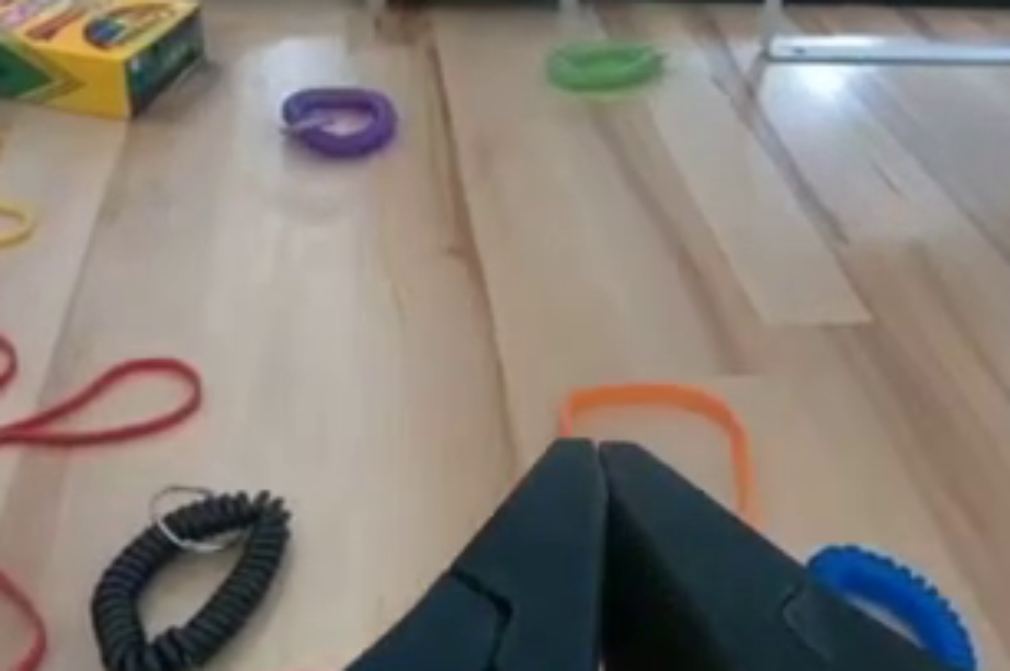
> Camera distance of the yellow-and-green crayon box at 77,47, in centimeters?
44.8 cm
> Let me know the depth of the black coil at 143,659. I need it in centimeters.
23.7 cm
